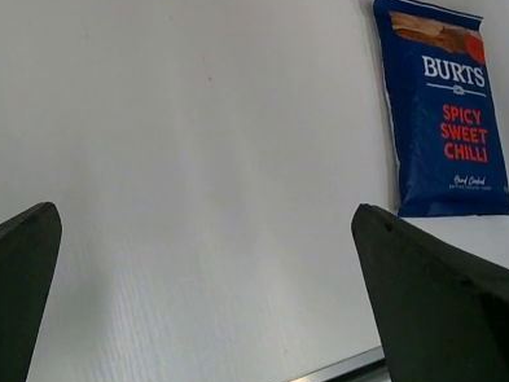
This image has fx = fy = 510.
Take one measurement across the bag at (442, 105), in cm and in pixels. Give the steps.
Real size ≈ 19.0 cm
Edges: (430, 6), (456, 215)
Size in the image = √((456 - 430)² + (215 - 6)²) = 211 px
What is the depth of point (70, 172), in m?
0.309
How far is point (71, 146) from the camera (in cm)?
31.3
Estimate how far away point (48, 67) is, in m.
0.320
